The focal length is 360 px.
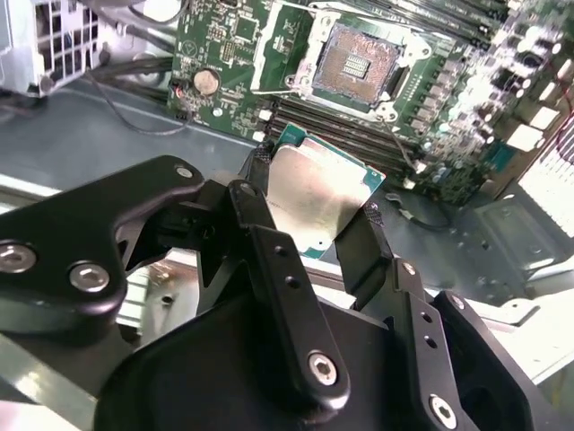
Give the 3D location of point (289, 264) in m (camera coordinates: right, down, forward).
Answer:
(0.001, 0.012, 0.085)

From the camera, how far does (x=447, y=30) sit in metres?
0.268

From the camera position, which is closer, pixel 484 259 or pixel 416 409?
pixel 416 409

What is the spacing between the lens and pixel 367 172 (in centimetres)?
14.8

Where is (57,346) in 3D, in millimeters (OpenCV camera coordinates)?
(-38, 22, 59)

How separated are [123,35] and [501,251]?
13.61 inches

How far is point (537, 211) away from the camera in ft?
0.897

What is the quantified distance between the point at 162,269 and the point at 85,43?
0.272m

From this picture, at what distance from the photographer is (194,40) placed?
0.920 ft

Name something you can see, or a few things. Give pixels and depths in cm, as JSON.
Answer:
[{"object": "cpu", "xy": [309, 211], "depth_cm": 15.0}]

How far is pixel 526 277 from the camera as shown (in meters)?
0.239

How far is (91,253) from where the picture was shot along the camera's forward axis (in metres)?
0.066

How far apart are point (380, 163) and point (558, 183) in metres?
0.138

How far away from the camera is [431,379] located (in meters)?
0.074

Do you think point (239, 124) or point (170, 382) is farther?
point (239, 124)

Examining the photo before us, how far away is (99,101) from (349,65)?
212 mm

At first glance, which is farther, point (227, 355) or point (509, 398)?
point (509, 398)

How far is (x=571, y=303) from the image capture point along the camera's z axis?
0.227 metres
